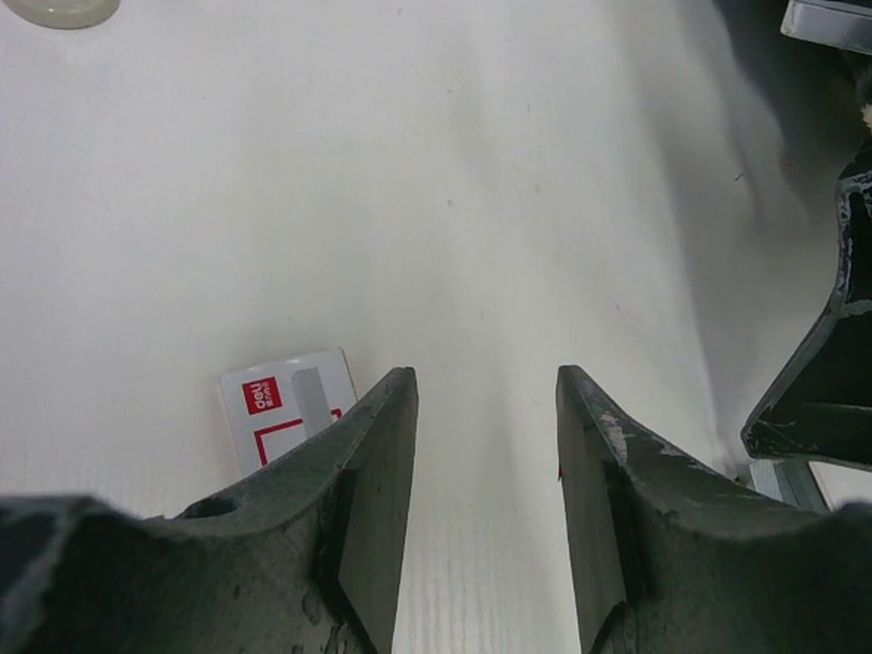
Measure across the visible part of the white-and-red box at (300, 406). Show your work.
Physical size ≈ 3.8 cm
Opposite edges: (229, 426), (354, 391)
Size in pixels = √((354 − 229)² + (426 − 391)²) = 130 px
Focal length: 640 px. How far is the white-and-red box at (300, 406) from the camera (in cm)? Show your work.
Distance = focal length × physical size / size in pixels = 640 × 3.8 / 130 = 18.7 cm
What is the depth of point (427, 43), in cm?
29.1
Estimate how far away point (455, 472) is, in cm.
22.0
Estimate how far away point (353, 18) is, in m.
0.28
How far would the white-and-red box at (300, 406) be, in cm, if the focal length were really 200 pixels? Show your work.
Distance = focal length × physical size / size in pixels = 200 × 3.8 / 130 = 5.8 cm
